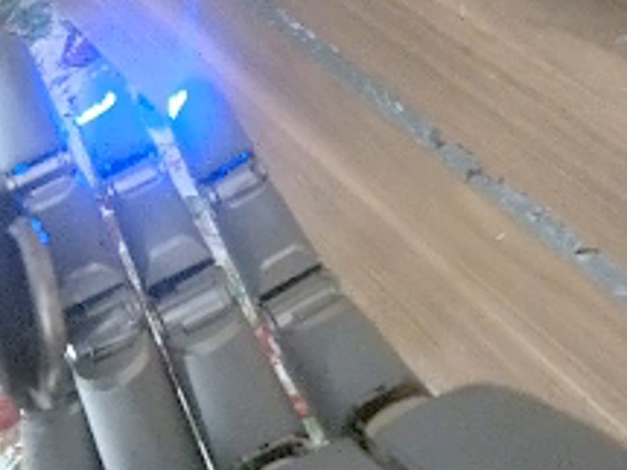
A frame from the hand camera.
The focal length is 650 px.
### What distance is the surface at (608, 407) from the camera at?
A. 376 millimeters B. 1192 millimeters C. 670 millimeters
A

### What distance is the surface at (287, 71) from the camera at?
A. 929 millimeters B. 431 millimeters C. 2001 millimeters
B

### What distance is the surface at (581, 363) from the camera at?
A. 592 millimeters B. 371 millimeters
B

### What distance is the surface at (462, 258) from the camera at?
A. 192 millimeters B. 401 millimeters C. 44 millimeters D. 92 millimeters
B

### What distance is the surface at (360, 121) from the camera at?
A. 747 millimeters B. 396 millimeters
B

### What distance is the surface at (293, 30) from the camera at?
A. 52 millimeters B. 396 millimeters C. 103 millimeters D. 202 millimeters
B

